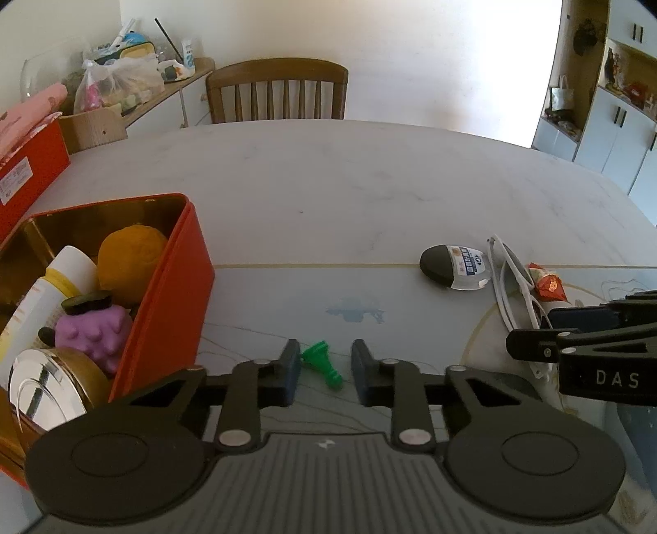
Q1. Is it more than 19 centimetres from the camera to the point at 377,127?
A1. yes

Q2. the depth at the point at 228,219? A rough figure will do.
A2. 25 centimetres

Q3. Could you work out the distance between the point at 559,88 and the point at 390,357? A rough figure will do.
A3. 317 centimetres

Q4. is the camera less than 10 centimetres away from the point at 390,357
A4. no

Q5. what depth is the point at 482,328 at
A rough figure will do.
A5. 18 centimetres

